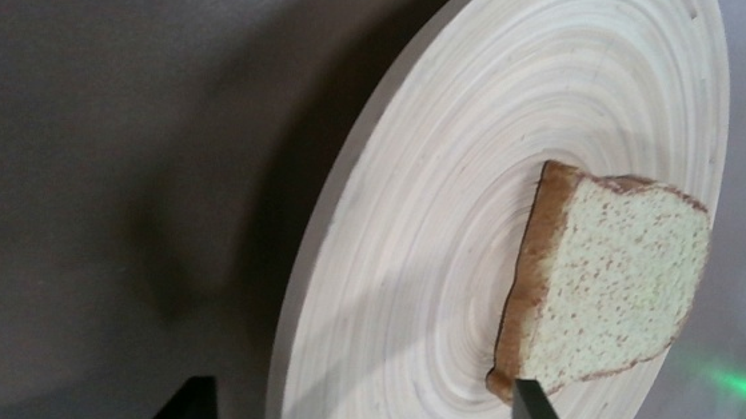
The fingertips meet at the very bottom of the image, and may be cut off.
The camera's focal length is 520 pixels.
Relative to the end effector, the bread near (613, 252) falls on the right.
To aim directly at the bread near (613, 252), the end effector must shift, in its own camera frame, up.
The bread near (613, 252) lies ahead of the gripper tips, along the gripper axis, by four inches.
